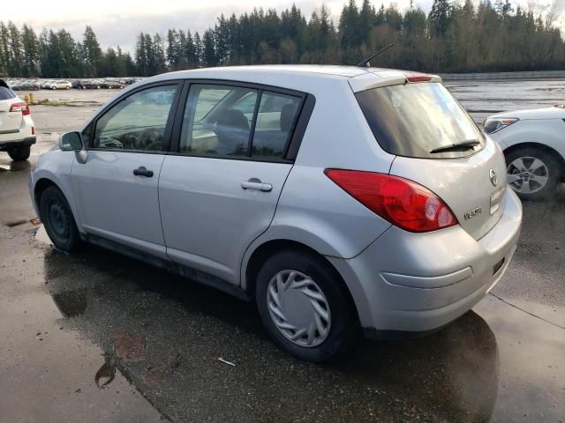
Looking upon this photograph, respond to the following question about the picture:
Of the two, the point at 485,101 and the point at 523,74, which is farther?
the point at 523,74

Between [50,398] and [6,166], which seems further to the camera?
[6,166]

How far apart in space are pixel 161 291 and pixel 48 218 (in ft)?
5.54

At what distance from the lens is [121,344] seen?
3084 millimetres

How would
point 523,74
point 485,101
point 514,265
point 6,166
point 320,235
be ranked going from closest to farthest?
1. point 320,235
2. point 514,265
3. point 6,166
4. point 485,101
5. point 523,74

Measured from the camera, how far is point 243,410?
2.46 metres

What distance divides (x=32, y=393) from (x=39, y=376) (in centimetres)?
15

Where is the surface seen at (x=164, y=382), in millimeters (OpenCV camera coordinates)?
(-669, 969, 2691)

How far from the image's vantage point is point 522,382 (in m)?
2.61

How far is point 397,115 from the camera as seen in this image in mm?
2625

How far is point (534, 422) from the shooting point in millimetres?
2305

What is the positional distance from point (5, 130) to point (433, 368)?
9.43 metres

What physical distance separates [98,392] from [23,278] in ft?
6.69

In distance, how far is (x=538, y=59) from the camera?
6638 centimetres

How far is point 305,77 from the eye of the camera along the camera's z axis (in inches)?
109

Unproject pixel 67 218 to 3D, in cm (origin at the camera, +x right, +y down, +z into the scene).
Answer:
(-201, 7, 443)

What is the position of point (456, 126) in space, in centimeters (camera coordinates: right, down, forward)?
(110, -54, 300)

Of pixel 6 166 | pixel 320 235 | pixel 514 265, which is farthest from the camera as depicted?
pixel 6 166

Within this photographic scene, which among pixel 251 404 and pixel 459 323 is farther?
pixel 459 323

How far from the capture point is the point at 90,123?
4004 mm

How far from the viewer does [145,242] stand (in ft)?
11.8

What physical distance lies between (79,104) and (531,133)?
31.6 metres

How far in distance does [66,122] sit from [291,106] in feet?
59.8
